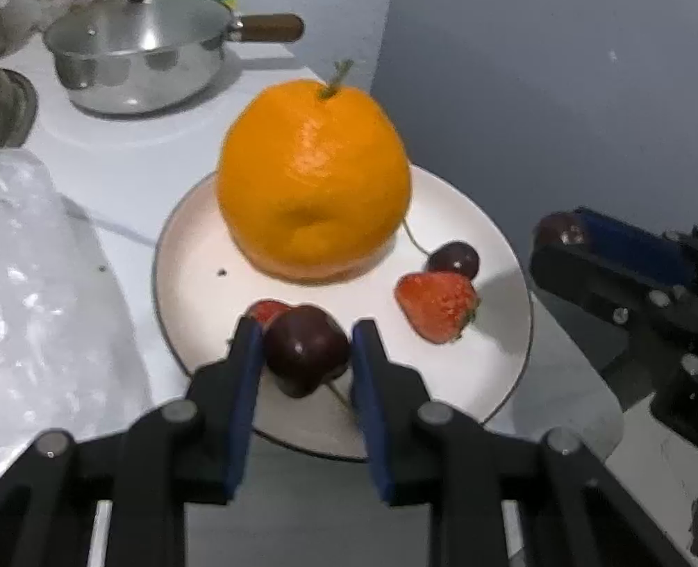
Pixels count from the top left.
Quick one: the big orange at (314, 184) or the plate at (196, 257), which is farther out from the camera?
plate
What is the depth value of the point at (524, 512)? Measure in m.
0.07
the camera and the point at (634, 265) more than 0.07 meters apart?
yes
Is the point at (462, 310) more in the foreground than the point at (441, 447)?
no
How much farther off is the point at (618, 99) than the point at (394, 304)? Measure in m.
0.07
